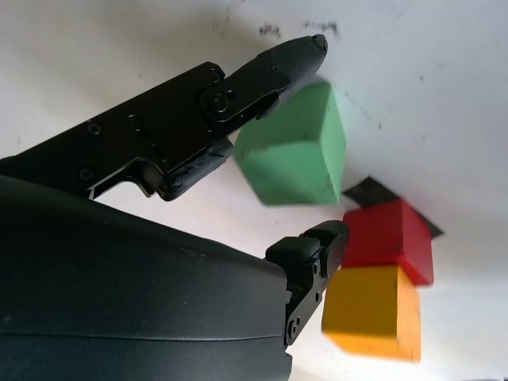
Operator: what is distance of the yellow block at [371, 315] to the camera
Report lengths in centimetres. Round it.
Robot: 19 centimetres
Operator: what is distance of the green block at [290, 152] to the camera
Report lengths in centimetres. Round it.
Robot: 15 centimetres
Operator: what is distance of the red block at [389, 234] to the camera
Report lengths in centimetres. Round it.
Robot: 20 centimetres
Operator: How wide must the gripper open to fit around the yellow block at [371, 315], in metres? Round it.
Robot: 0.06 metres
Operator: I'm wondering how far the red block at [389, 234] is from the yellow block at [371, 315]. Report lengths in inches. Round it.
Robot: 2 inches
